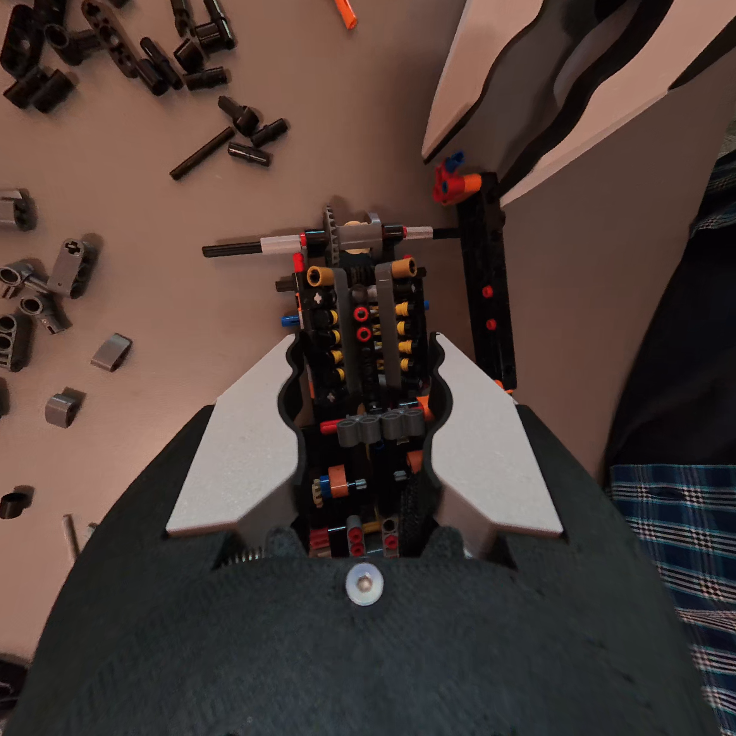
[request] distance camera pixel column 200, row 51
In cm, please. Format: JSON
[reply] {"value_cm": 12.0}
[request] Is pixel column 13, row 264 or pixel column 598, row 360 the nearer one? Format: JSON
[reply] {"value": "pixel column 13, row 264"}
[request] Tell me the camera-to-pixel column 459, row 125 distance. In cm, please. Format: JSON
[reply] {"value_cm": 12.1}
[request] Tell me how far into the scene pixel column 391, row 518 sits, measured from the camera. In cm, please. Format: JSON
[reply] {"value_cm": 14.1}
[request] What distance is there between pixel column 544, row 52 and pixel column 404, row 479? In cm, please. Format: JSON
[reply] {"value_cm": 22.1}
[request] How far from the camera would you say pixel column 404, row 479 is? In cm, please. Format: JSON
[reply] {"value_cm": 14.1}
